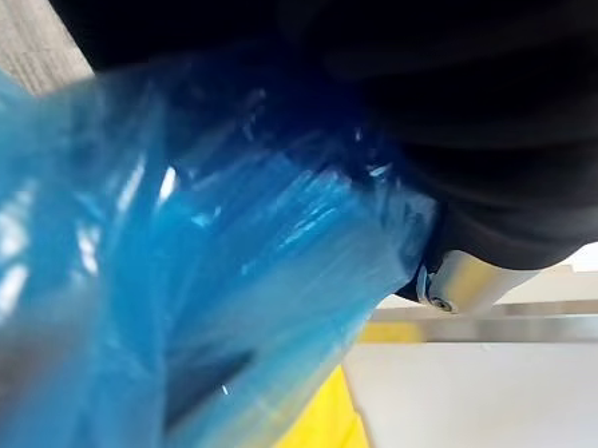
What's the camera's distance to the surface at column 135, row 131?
Approximately 77 millimeters.
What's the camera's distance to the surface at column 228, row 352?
Approximately 94 millimeters.
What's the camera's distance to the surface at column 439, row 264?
Approximately 88 millimeters.
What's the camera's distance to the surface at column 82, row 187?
Approximately 80 millimeters.
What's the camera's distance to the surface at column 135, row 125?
Approximately 77 millimeters.
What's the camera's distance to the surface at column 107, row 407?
Approximately 91 millimeters.
